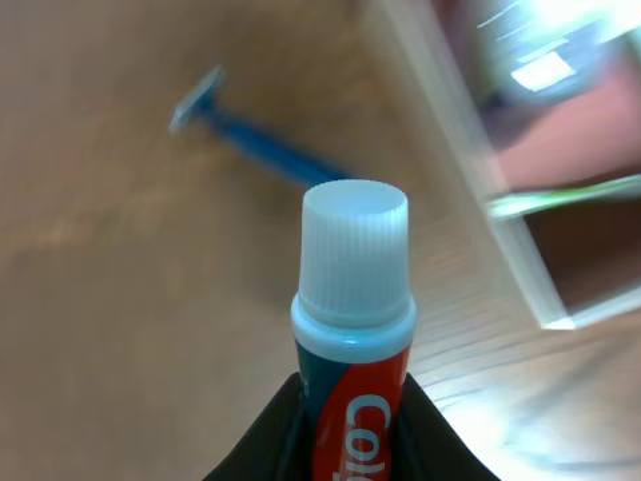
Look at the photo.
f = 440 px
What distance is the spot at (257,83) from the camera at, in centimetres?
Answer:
It's roughly 28.5 cm from the lens.
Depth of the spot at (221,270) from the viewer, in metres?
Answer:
It's about 0.281 m away.
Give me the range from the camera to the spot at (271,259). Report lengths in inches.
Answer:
Around 10.9 in.
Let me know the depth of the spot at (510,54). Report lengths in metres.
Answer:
I'd say 0.268 m.
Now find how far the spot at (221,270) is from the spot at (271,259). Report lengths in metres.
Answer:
About 0.034 m.
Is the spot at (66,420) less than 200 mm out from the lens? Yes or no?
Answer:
no
